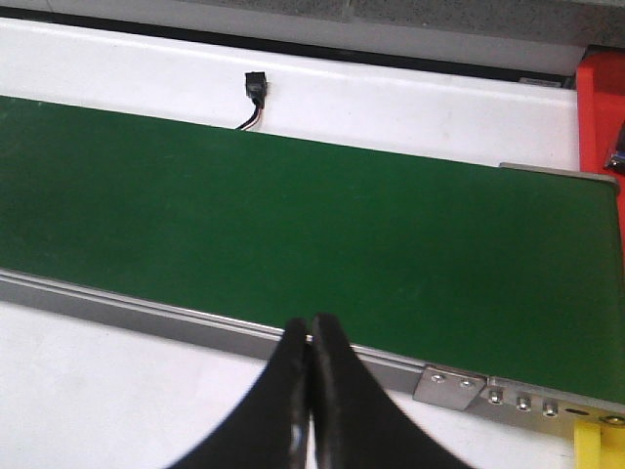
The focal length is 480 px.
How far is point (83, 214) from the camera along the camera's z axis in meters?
0.34

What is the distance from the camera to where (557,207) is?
0.32 m

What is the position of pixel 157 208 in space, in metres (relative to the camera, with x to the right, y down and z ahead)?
(-0.105, -0.010, 0.335)

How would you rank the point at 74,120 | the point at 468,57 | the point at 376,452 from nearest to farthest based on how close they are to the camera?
the point at 376,452
the point at 74,120
the point at 468,57

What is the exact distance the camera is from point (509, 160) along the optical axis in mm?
427

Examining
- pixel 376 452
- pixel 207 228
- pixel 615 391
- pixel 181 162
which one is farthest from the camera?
pixel 181 162

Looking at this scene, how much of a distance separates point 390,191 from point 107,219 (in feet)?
0.64

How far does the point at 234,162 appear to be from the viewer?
35.3 cm

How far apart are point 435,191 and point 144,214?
0.657 feet

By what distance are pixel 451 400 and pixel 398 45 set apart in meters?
0.35

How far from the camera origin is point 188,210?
33.2 cm

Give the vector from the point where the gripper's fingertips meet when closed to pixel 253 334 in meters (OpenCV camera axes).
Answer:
(-0.037, 0.036, 0.176)

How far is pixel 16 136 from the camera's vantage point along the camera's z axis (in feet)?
1.25

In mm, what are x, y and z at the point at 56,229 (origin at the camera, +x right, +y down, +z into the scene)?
(-172, 4, 330)

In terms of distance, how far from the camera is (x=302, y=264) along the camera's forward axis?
305mm

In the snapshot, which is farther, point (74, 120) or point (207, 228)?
point (74, 120)

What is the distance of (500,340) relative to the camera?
271mm

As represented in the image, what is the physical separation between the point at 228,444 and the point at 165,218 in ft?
0.92

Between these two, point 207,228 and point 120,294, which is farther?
point 207,228

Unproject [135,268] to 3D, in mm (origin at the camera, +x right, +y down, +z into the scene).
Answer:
(-112, 29, 310)

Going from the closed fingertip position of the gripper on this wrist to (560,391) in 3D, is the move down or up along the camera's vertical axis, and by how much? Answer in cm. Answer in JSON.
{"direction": "down", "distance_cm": 5.6}

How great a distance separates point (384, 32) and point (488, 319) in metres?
0.32

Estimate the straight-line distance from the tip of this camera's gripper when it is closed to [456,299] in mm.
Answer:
189

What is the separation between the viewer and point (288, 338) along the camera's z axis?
0.10m

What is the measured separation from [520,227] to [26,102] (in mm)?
394

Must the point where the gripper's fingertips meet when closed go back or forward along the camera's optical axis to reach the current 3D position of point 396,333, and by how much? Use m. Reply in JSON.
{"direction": "forward", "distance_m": 0.160}

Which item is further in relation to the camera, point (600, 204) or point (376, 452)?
point (600, 204)
